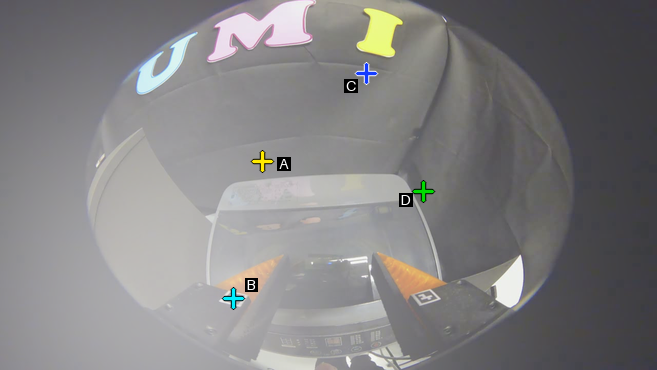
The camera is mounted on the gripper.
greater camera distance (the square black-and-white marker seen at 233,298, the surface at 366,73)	the surface at 366,73
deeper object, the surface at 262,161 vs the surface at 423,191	the surface at 423,191
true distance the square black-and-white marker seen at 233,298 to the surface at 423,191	34.5 inches
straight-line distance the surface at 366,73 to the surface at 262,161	22.5 inches
